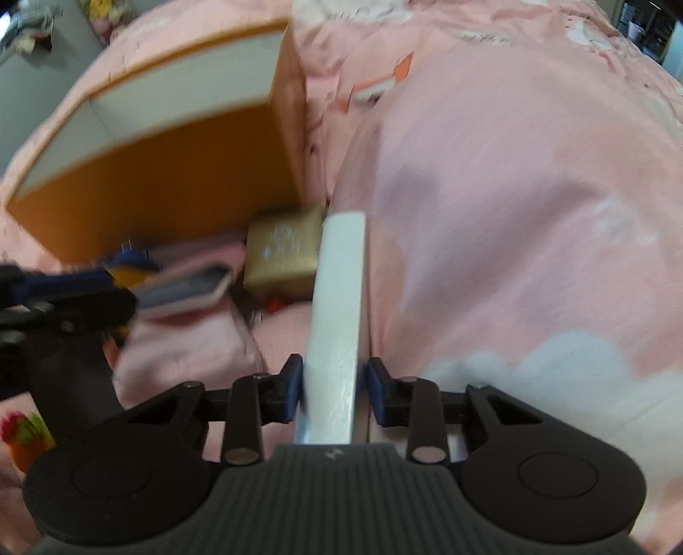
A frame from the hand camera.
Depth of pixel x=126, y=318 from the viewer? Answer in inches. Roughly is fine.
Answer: 4 in
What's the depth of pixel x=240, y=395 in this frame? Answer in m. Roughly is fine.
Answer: 0.08 m
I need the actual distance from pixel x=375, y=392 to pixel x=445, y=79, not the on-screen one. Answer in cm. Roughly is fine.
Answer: 19 cm
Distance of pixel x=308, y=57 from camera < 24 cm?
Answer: nope
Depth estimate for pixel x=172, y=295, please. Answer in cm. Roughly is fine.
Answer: 19 cm
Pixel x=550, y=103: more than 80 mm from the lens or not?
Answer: yep
